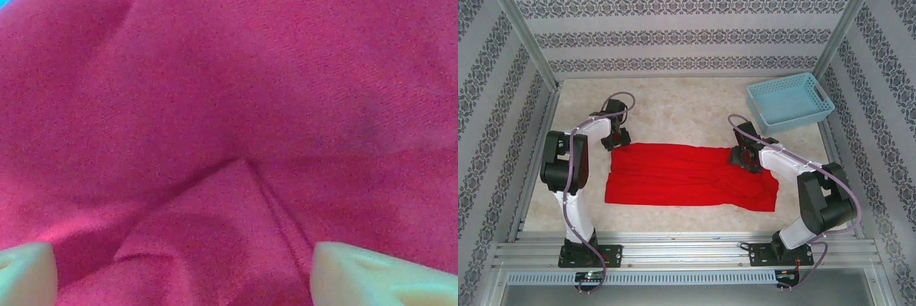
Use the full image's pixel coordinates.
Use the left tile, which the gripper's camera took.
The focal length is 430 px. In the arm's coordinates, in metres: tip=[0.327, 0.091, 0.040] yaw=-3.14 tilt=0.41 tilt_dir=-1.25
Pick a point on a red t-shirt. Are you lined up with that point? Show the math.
Red t-shirt: at (268, 55)
Spot straight below the gripper: (189, 246)
Gap right in the image ≈ 0.019 m
Gap up in the image ≈ 0.046 m
Image right, in the arm's axes = (cos(yaw), sin(yaw)) = (cos(-3.14), sin(-3.14)) = (-1.000, -0.002)
Image up, in the arm's axes = (-sin(yaw), cos(yaw)) = (0.002, -1.000)
Move = gap right * image right + gap up * image up = 0.019 * (-1.000, -0.002) + 0.046 * (0.002, -1.000) = (-0.019, -0.046) m
Goal = tip + move = (0.327, 0.091) + (-0.019, -0.046) = (0.308, 0.045) m
Length of the move = sqrt((-0.019)^2 + (-0.046)^2) = 0.050 m
Lined up (within 0.02 m)? 0.050 >= 0.02, so no
